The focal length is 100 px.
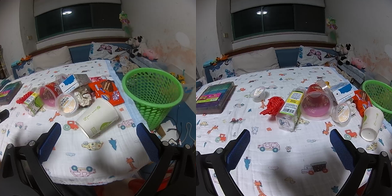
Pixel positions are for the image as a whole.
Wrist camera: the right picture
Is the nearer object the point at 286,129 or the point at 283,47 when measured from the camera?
the point at 286,129

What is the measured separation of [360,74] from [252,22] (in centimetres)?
217.7

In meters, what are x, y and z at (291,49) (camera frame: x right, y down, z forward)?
(-0.032, -0.670, 1.253)

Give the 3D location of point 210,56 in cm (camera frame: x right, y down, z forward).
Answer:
(-134.6, -71.5, 106.9)

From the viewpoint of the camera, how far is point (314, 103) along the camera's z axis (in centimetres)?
29.3

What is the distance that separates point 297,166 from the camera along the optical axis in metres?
0.171

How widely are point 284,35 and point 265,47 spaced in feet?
1.933

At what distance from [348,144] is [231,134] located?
0.943ft

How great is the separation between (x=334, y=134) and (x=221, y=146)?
0.277 metres

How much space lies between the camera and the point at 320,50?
4.080 feet

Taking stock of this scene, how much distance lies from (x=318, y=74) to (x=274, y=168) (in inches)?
20.24

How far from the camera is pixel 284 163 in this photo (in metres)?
0.177

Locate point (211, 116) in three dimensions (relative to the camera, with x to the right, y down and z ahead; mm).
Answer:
(-335, 70, 290)

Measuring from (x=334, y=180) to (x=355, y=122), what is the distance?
19.0 cm

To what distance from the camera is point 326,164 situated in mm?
171

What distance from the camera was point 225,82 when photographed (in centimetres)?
53.5

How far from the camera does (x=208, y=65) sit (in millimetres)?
1064

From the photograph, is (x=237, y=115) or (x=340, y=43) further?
(x=340, y=43)

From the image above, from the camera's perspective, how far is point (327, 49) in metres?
1.350

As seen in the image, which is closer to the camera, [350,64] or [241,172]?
[241,172]

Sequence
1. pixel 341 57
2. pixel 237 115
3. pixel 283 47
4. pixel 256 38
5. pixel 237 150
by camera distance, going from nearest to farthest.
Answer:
pixel 237 150 → pixel 237 115 → pixel 341 57 → pixel 283 47 → pixel 256 38

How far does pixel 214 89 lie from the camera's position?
1.221ft

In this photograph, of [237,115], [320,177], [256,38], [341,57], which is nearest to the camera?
[320,177]
